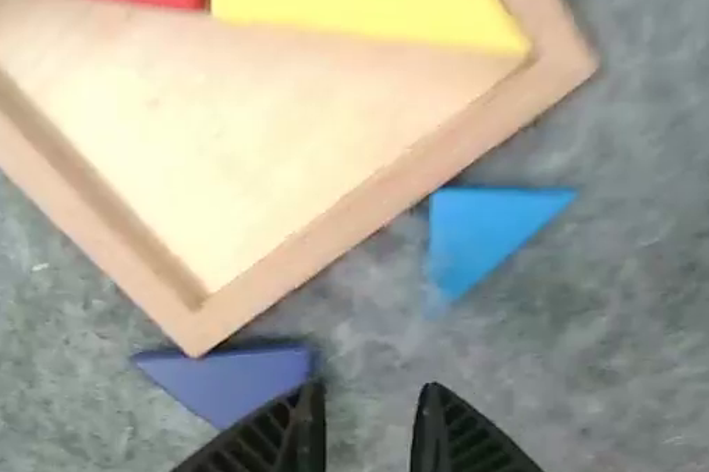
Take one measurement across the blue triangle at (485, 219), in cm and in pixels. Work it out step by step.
Actual size: about 2.1 cm
Edges: (459, 186), (512, 253)
Size in pixels = sqrt((512 - 459)^2 + (253 - 186)^2) = 85 px
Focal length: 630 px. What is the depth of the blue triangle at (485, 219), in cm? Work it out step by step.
Depth = focal length * actual size / size in pixels = 630 * 2.1 / 85 = 15.6 cm
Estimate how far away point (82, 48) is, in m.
0.145
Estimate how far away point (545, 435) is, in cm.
19.2
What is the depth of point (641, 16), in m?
0.144
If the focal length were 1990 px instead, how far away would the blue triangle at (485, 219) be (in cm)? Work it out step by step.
Depth = focal length * actual size / size in pixels = 1990 * 2.1 / 85 = 49.2 cm
